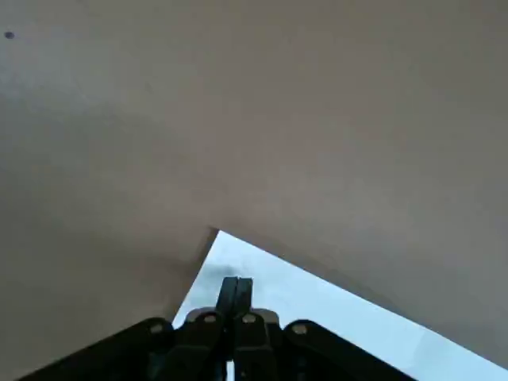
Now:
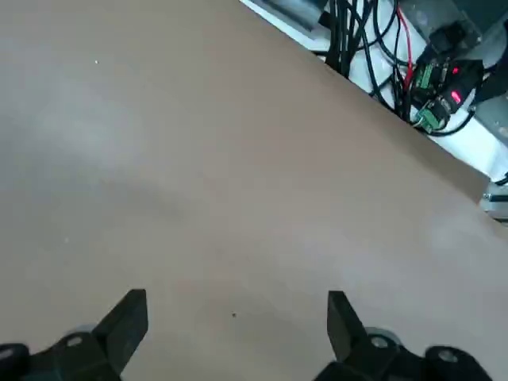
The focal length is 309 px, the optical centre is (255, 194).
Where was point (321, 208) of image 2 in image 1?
out of view
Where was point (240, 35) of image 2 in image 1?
out of view
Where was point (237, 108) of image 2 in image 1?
out of view
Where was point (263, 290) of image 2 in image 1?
out of view
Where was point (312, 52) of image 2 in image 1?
out of view
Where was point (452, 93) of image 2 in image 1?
out of view
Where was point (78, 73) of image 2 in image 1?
out of view
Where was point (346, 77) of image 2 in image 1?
out of view
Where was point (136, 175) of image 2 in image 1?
out of view
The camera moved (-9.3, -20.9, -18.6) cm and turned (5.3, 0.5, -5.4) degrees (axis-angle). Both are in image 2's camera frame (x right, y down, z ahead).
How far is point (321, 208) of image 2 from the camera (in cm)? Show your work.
Match in image 1: out of view, so can't triangulate
Estimated depth ≈ 35.4 cm
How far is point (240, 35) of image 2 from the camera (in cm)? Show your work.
Match in image 1: out of view, so can't triangulate
Estimated depth ≈ 34.2 cm
